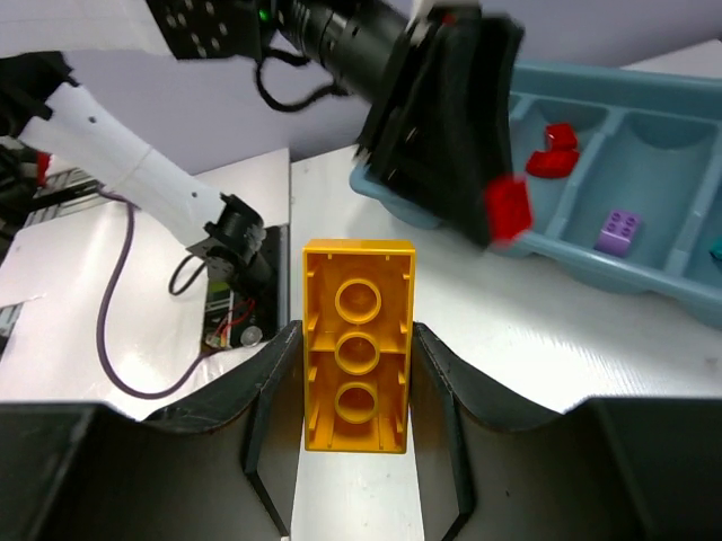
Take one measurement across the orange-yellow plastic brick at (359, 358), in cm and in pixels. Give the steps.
True span ≈ 6.4 cm
Edges: (359, 240), (359, 451)
Span in the image = 451 - 240 = 211 px
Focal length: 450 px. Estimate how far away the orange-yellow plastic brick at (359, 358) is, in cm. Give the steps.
Depth = focal length × true span / span in the image = 450 × 6.4 / 211 = 13.6 cm
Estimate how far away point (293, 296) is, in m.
0.614
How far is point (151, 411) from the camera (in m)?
0.571
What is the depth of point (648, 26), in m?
0.674
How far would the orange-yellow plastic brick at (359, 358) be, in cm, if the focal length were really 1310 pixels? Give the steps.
Depth = focal length × true span / span in the image = 1310 × 6.4 / 211 = 39.7 cm
